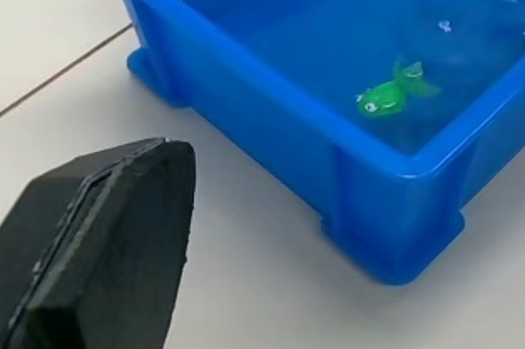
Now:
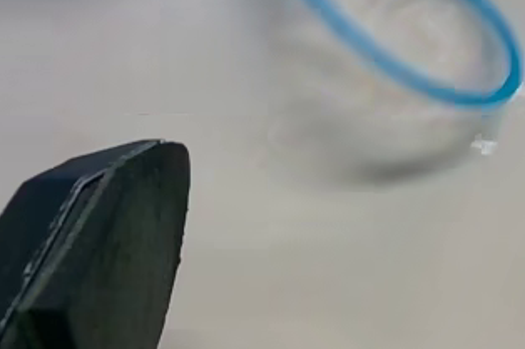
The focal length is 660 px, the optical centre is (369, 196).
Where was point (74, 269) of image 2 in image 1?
on the gripper
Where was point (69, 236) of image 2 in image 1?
on the gripper
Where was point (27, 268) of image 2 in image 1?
on the gripper
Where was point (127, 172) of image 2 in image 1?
on the gripper
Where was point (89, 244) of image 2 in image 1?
on the gripper
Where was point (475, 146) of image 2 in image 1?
out of view
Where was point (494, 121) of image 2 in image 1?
out of view
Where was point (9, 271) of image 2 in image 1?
on the gripper
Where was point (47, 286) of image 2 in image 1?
on the gripper
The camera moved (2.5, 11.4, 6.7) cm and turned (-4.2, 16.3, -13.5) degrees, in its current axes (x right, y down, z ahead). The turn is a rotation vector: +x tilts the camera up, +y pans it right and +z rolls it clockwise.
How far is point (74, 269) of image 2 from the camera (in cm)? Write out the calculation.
Same point in image 1: it moves with the camera, so can't triangulate
Depth ≈ 6.0 cm
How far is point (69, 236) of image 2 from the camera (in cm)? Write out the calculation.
Same point in image 1: it moves with the camera, so can't triangulate
Depth ≈ 6.3 cm
